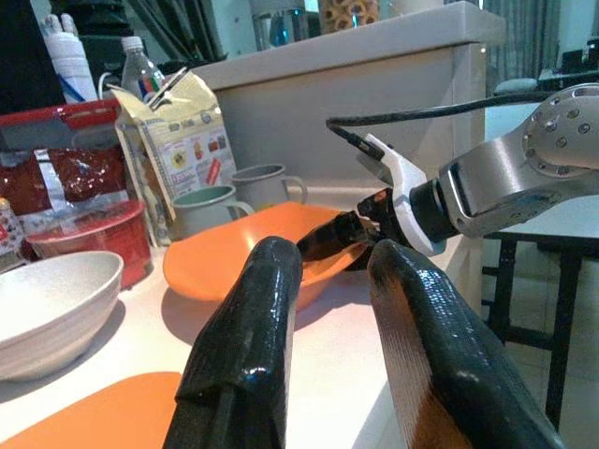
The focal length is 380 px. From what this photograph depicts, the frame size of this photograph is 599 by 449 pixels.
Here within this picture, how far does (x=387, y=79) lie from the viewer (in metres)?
0.458

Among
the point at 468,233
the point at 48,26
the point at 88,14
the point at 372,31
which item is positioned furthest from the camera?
the point at 88,14

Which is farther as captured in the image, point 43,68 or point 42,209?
point 43,68

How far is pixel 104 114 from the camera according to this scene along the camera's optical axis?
0.541m

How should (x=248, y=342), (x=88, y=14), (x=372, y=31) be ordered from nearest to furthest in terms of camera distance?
(x=248, y=342) < (x=372, y=31) < (x=88, y=14)

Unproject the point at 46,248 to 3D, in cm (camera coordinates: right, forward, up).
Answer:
(-26.6, 39.2, -2.4)

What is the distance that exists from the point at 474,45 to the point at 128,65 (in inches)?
18.69

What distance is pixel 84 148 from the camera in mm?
541

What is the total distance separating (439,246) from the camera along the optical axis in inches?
11.49

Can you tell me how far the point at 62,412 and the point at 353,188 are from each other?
16.15 inches

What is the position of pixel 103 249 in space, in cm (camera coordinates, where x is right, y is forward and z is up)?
(-21.4, 40.7, -2.6)

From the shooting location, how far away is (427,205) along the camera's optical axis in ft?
0.910

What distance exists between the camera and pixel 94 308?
0.966 feet

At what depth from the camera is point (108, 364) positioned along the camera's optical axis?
12.13 inches

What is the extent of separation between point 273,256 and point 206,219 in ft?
1.241

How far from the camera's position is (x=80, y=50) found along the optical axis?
634mm

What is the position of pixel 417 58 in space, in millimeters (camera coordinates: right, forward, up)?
(132, 432, 190)

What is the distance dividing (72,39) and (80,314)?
541 mm

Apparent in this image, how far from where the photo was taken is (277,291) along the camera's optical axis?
71mm

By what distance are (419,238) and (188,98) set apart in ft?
1.385

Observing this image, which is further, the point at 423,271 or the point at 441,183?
the point at 441,183

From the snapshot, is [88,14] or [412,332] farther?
[88,14]

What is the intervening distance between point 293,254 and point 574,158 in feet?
0.656
